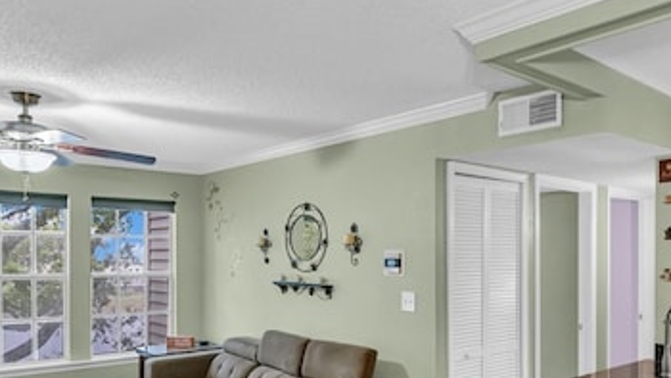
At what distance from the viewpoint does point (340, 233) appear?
4.61 meters

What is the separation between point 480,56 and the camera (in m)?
2.42

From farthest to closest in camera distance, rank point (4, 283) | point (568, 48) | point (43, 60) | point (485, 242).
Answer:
1. point (4, 283)
2. point (485, 242)
3. point (43, 60)
4. point (568, 48)

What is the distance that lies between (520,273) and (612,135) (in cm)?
160

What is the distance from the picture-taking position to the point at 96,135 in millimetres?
4937

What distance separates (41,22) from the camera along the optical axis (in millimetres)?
2685

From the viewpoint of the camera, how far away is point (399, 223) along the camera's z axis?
4059 millimetres

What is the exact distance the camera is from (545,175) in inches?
168

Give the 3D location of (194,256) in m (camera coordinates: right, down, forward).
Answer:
(-1.39, 0.70, 6.61)

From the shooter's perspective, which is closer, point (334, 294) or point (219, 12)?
point (219, 12)

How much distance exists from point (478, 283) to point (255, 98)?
5.91 feet

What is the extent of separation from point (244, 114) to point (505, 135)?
169 centimetres

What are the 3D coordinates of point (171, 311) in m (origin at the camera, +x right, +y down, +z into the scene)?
(-1.59, 1.24, 6.49)

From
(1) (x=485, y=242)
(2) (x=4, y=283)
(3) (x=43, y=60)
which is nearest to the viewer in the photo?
(3) (x=43, y=60)

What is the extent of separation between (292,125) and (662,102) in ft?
7.94

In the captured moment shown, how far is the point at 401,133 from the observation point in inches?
161

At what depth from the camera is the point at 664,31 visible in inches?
90.7

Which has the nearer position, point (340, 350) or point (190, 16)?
point (190, 16)

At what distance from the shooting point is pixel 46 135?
371 centimetres

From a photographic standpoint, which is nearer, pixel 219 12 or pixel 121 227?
pixel 219 12

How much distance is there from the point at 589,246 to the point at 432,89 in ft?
6.76

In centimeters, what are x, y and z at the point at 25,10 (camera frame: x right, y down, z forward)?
(-112, -65, 257)

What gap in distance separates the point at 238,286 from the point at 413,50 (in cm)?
374
